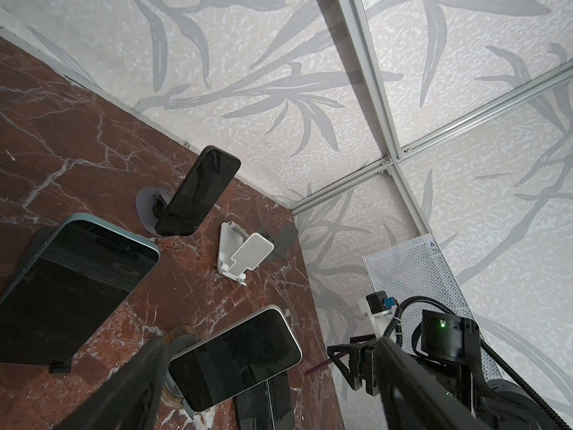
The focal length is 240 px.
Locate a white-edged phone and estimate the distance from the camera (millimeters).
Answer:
(236, 357), 270 millimeters

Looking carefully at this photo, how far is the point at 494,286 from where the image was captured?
617 millimetres

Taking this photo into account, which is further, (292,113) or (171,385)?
(292,113)

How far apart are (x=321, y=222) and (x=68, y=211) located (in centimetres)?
72.7

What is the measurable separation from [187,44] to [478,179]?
30.00 inches

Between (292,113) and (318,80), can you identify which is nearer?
(318,80)

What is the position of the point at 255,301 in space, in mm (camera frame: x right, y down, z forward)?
(-68, 173, 517)

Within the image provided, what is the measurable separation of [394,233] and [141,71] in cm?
73.8

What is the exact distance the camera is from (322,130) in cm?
63.7

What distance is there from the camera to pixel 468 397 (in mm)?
340

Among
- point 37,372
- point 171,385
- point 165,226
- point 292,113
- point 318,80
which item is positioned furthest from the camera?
point 292,113

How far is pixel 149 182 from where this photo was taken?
394 mm

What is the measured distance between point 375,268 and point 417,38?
0.481 metres

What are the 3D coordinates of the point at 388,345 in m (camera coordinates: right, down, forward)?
(0.036, 0.044, 0.089)

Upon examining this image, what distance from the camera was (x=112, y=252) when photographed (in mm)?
176

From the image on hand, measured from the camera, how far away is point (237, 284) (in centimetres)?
48.8

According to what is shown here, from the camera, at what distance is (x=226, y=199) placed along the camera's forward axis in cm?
56.5

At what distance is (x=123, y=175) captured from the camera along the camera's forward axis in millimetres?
355

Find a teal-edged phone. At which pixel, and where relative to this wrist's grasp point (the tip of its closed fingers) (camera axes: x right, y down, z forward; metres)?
(59,290), offset (-0.165, 0.003, 0.077)
